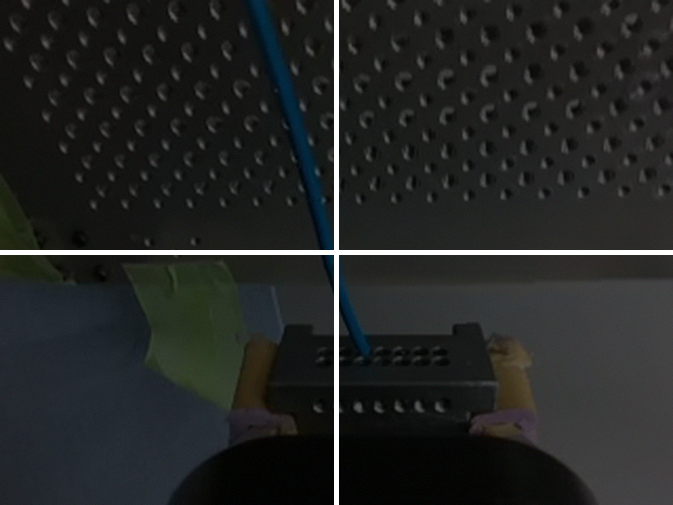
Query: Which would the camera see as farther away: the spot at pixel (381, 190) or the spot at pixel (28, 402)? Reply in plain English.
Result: The spot at pixel (28, 402) is farther.
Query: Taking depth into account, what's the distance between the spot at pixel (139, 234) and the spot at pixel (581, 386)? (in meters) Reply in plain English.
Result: approx 0.320 m
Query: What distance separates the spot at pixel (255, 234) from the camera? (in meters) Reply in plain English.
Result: Approximately 0.384 m.
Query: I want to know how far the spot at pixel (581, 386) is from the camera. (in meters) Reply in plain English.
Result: The depth is 0.448 m.
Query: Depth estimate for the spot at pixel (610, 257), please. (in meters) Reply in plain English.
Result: It's about 0.358 m away.
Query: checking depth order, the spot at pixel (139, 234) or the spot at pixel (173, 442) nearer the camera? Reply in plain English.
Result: the spot at pixel (139, 234)
